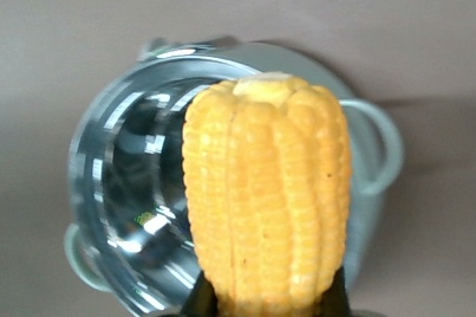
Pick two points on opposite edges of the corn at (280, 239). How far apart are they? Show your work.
Physical size ≈ 4.5 cm
Endpoints: (194, 239), (345, 239)
Size in the image = 345 − 194 = 151 px
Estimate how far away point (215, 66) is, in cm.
33.1
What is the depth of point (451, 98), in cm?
41.3
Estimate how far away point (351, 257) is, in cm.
33.4
